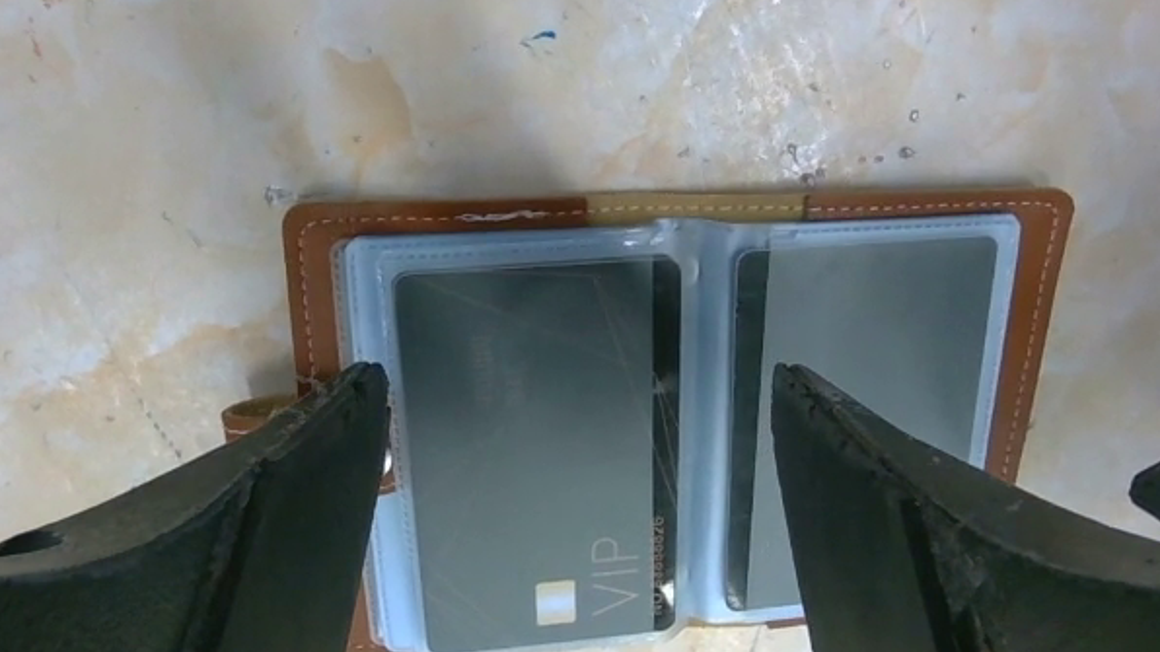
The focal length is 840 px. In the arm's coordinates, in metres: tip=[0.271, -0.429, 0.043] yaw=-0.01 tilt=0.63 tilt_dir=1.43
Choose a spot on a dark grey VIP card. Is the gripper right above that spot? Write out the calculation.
Dark grey VIP card: pixel (538, 345)
Spot straight below the gripper: (571, 361)
Error right in the image ≈ -0.006 m
Error up in the image ≈ 0.003 m
Image right, in the arm's axes = (cos(yaw), sin(yaw)) = (cos(-0.01), sin(-0.01)) = (1.000, -0.010)
Image up, in the arm's axes = (-sin(yaw), cos(yaw)) = (0.010, 1.000)
Move = error right × image right + error up × image up = -0.006 × (1.000, -0.010) + 0.003 × (0.010, 1.000) = (-0.006, 0.003) m
Target = tip + move = (0.271, -0.429) + (-0.006, 0.003) = (0.265, -0.426) m
Distance to move = √((-0.006)² + 0.003²) = 0.007 m
Lined up (within 0.02 m)? 0.007 < 0.02, so yes
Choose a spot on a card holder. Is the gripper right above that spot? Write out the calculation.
Card holder: pixel (602, 228)
Spot straight below the gripper: (571, 361)
Error right in the image ≈ 0.006 m
Error up in the image ≈ 0.025 m
Image right, in the arm's axes = (cos(yaw), sin(yaw)) = (cos(-0.01), sin(-0.01)) = (1.000, -0.010)
Image up, in the arm's axes = (-sin(yaw), cos(yaw)) = (0.010, 1.000)
Move = error right × image right + error up × image up = 0.006 × (1.000, -0.010) + 0.025 × (0.010, 1.000) = (0.006, 0.025) m
Target = tip + move = (0.271, -0.429) + (0.006, 0.025) = (0.277, -0.404) m
Distance to move = √(0.006² + 0.025²) = 0.026 m
Lined up (within 0.02 m)? 0.026 ≥ 0.02, so no
